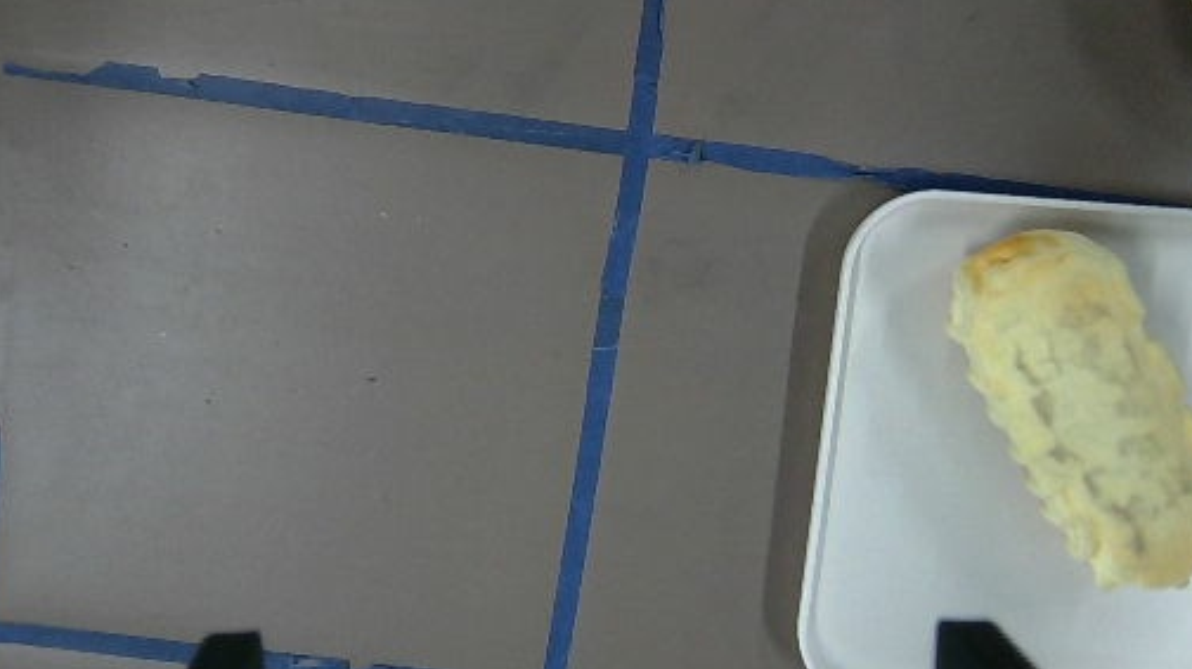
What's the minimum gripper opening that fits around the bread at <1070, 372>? 6.8 cm, roughly.
